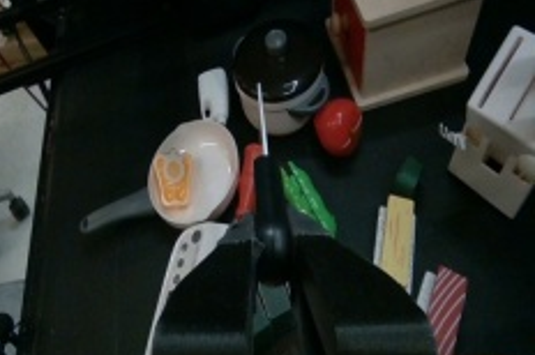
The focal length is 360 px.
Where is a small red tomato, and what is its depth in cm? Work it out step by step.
Position in the image: (335, 121)
Opposite edges: (314, 127), (360, 127)
Apparent span = 360 - 314 = 46 px
Real span ~ 5.4 cm
Distance from the camera = focal length * real span / apparent span = 360 * 5.4 / 46 = 42.3 cm
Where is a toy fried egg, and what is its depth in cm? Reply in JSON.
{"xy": [174, 180], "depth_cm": 45.8}
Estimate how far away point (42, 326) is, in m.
0.426
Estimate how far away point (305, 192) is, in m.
0.409
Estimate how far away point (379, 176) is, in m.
0.434
